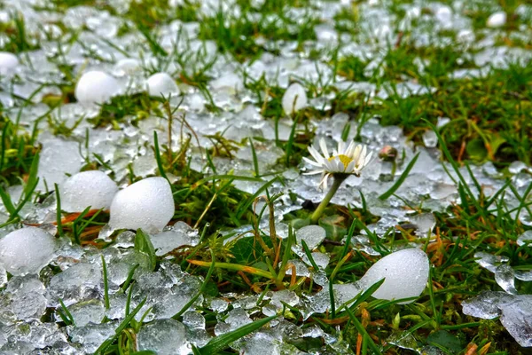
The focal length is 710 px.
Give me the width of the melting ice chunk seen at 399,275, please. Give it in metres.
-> 0.014 metres
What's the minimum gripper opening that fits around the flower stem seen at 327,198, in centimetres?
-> 0.2 centimetres
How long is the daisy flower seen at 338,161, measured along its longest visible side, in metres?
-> 0.021 metres
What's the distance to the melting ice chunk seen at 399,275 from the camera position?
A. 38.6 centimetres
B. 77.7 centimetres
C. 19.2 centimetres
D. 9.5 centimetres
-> C
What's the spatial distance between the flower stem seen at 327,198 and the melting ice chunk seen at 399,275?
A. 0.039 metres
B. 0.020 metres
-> A
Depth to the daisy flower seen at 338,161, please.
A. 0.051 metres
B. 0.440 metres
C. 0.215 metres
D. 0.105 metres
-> C
